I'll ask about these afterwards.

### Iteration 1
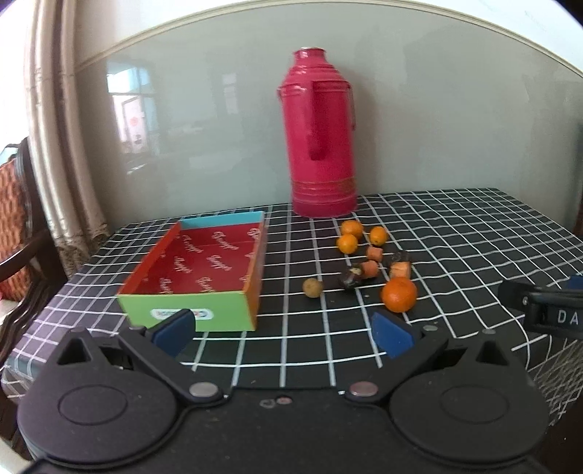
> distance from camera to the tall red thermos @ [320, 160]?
50.9 centimetres.
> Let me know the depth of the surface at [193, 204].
70.4 centimetres.
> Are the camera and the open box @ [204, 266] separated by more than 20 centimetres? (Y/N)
Y.
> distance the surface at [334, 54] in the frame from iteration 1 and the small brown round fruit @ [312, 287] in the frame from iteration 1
56.3 centimetres.

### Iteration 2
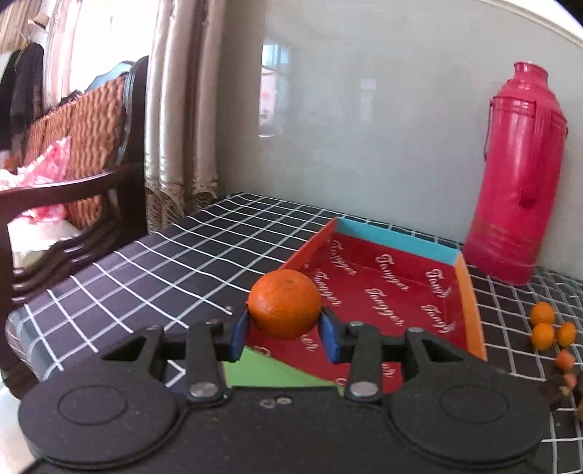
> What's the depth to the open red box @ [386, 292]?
29.3 centimetres.
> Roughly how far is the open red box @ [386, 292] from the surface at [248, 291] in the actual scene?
15.4 centimetres.
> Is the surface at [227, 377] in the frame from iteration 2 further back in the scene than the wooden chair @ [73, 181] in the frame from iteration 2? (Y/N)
N.
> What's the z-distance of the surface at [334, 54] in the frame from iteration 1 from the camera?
52.9 centimetres.
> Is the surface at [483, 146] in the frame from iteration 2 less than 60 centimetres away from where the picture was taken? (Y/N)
Y.
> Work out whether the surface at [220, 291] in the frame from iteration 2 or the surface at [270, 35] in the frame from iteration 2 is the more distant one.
The surface at [270, 35] in the frame from iteration 2.
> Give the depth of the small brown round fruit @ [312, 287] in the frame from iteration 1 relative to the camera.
32.5 centimetres.
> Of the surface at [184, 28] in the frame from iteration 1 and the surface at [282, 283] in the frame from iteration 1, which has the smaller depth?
The surface at [282, 283] in the frame from iteration 1.
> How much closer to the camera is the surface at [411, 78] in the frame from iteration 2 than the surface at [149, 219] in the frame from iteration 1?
32.0 centimetres.
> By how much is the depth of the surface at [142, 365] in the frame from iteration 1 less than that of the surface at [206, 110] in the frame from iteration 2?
45.8 centimetres.
